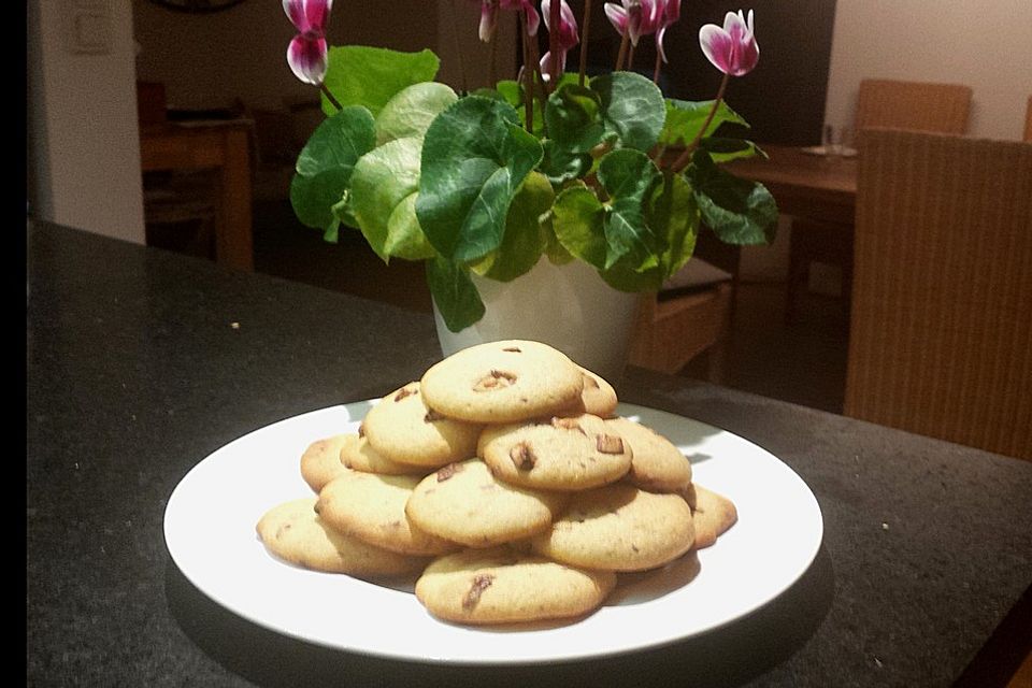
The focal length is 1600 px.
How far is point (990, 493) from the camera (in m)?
0.84
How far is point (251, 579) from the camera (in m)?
0.66
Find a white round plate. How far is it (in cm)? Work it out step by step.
Location: (423, 638)
Edges: (170, 552), (810, 557)
Apparent size = √((810 − 170)² + (557 − 552)²) = 640 px
True size ≈ 26.9 cm
Distance from the camera = focal length × true size / apparent size = 1600 × 26.9 / 640 = 67.2 cm
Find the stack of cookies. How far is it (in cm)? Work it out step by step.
Location: (497, 491)
Edges: (258, 524), (729, 501)
Apparent size = √((729 − 258)² + (524 − 501)²) = 472 px
True size ≈ 19.9 cm
Distance from the camera = focal length × true size / apparent size = 1600 × 19.9 / 472 = 67.5 cm
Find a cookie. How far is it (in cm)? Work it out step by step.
Location: (509, 588)
Edges: (416, 586), (612, 588)
Apparent size = √((612 − 416)² + (588 − 586)²) = 196 px
True size ≈ 7.8 cm
Distance from the camera = focal length × true size / apparent size = 1600 × 7.8 / 196 = 63.7 cm
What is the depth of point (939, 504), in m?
0.82
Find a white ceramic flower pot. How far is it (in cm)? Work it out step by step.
Location: (555, 315)
Edges: (434, 306), (632, 321)
Apparent size = √((632 − 434)² + (321 − 306)²) = 199 px
True size ≈ 10.9 cm
Distance from the camera = focal length × true size / apparent size = 1600 × 10.9 / 199 = 87.6 cm
